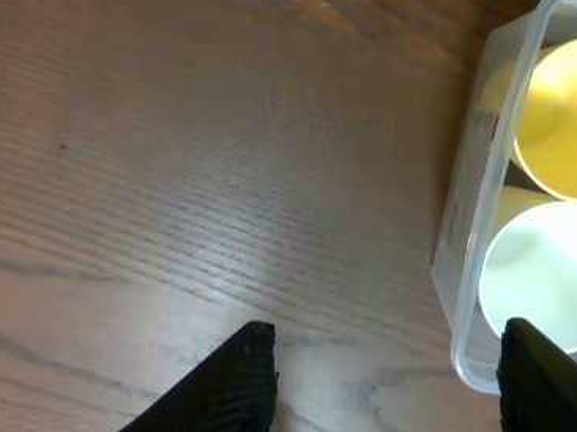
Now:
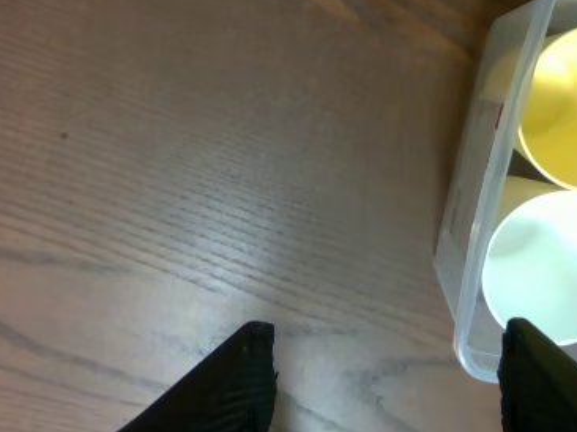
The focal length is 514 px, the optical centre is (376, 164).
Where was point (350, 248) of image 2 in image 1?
[348, 258]
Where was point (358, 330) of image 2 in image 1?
[356, 340]
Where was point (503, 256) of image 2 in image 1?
[500, 266]
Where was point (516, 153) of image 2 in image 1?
[512, 164]
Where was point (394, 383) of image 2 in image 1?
[393, 393]
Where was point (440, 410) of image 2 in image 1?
[438, 420]
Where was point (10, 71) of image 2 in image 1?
[10, 83]
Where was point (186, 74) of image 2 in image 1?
[185, 86]
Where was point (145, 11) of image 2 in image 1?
[145, 24]
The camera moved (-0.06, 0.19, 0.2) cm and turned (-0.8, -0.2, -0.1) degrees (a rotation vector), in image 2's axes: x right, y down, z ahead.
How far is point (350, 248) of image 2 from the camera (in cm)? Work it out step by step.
In image 1: (348, 258)
Lens distortion: small
Without the rotation = (348, 258) rotated by (0.8, 0.2, 0.1) degrees = (350, 251)
Parallax in y = 251 - 248 = 3 px, too small to triangulate
Depth by eye ~ 31.7 cm
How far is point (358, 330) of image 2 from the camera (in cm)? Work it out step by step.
In image 1: (356, 340)
Lens distortion: small
Without the rotation = (356, 340) rotated by (0.8, 0.2, 0.1) degrees = (358, 332)
Parallax in y = 332 - 330 = 2 px, too small to triangulate
Depth by eye ~ 32.8 cm
